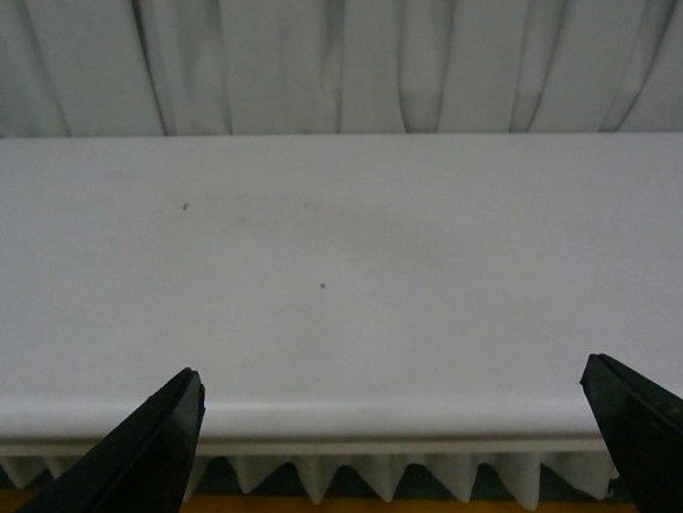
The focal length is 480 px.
Range to the spot at pixel (645, 511), in cm?

8.4

Can you tell if the spot at pixel (650, 116) is more than 30 cm away from the camera?

yes

Nearer to camera: the spot at pixel (455, 341), or the spot at pixel (38, 19)?

spot at pixel (455, 341)

Compute the depth of the spot at pixel (157, 4) in camera coordinates. In cm, please.

54.6

How far does the camera sit from the spot at pixel (589, 141), in cm?

66.0

